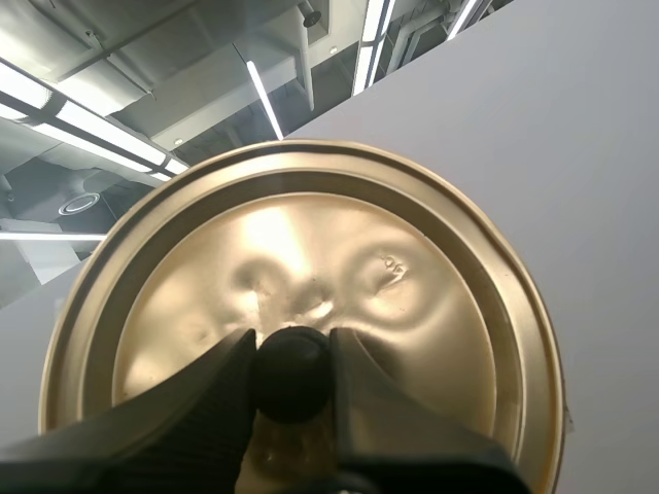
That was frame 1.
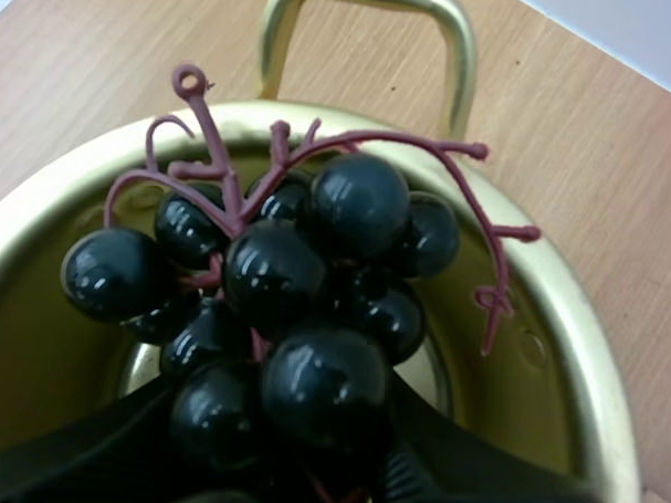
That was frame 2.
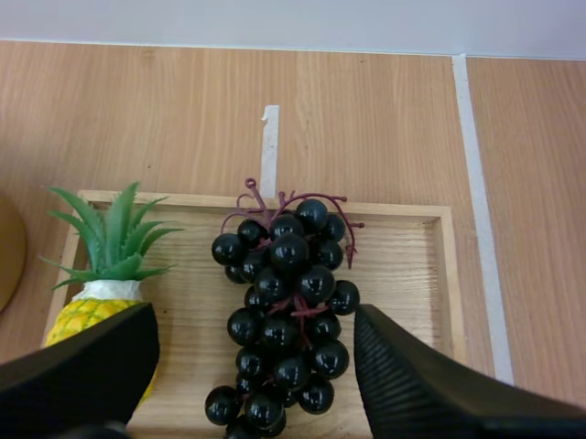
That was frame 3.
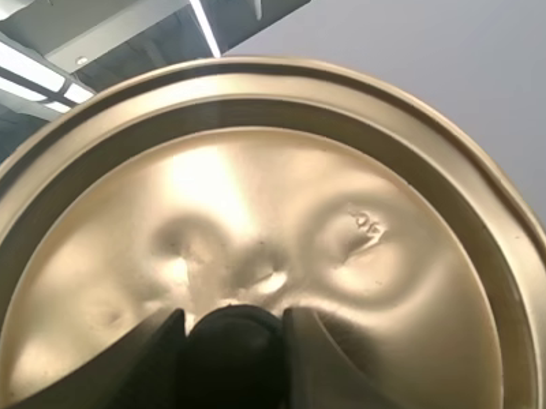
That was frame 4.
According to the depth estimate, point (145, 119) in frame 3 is 29 cm from the camera.
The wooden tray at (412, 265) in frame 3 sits 25 cm from the camera.
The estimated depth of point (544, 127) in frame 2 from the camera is 18 cm.
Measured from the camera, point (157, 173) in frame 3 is 28 cm away.
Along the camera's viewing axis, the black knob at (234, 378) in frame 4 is 12 cm out.
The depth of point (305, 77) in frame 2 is 19 cm.
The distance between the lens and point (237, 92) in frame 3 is 30 cm.
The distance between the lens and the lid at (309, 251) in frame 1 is 15 cm.
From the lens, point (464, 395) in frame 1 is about 14 cm away.
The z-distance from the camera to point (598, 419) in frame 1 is 43 cm.
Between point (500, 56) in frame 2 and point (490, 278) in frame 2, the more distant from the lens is point (500, 56) in frame 2.
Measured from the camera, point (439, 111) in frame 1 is 45 cm away.
